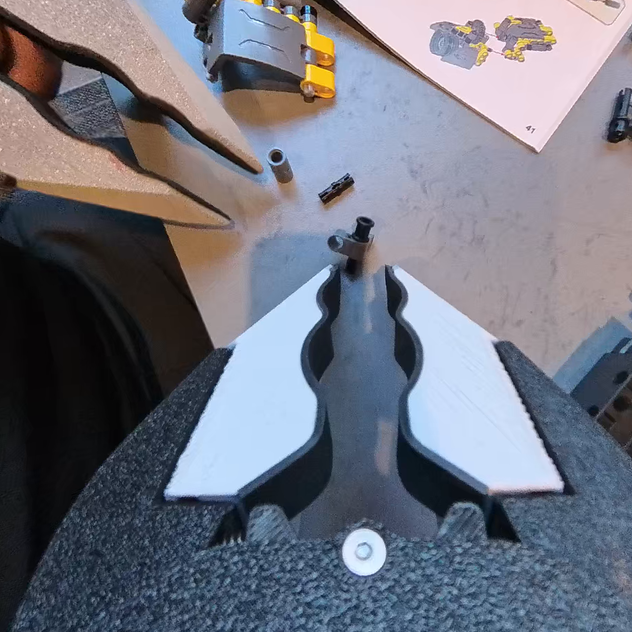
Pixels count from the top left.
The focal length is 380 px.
I want to know how far point [83, 414] is from the camera. (Unit: centimeters)
about 21.7cm
Calculate the distance from point [502, 380] to point [380, 109]. (Unit: centimeters)
about 13.8cm
Which is at a greater distance from the camera, point [5, 618] or point [591, 322]?
point [5, 618]
